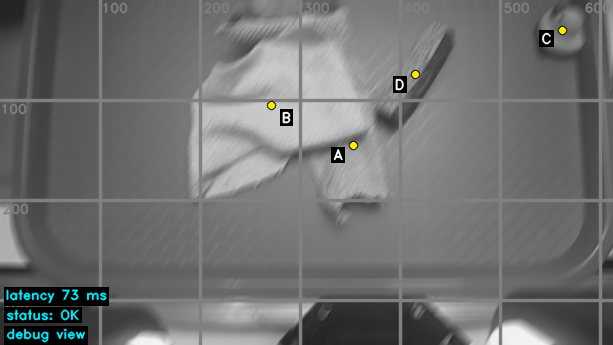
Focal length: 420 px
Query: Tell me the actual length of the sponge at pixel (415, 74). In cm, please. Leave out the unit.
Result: 6.9
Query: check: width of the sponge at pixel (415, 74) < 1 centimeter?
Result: no
